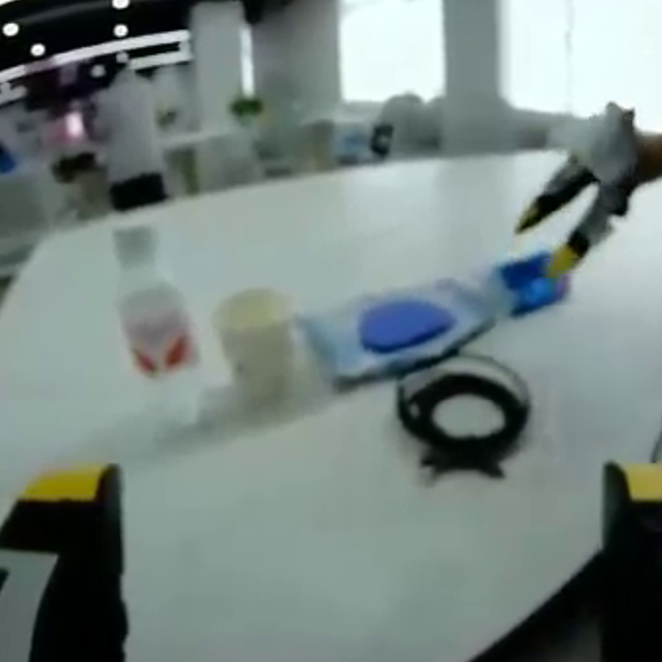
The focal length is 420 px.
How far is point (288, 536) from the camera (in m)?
0.238
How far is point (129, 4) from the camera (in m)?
4.035
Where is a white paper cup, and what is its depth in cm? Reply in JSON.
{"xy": [255, 316], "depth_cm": 35.1}
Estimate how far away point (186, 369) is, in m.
0.311
